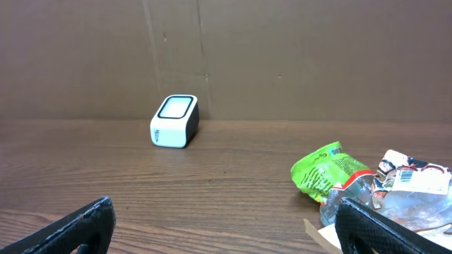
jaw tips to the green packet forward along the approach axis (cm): 21.3
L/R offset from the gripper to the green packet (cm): right 15.1
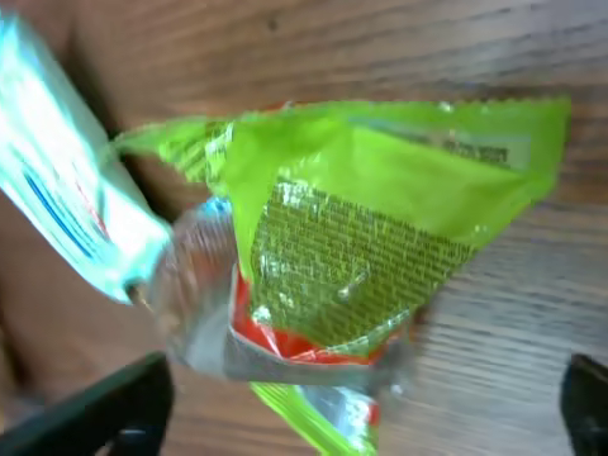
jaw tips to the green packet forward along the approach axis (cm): 2.1
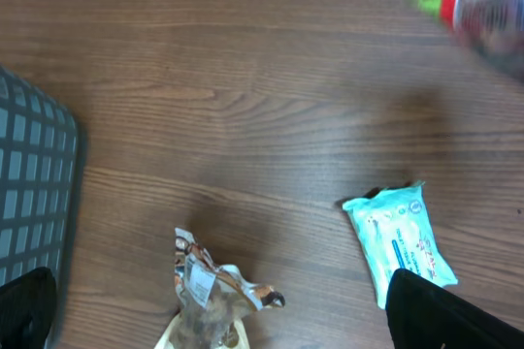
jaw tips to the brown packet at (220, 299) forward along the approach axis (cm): 15.4
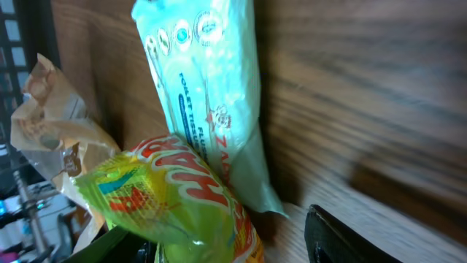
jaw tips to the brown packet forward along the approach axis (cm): 10.8
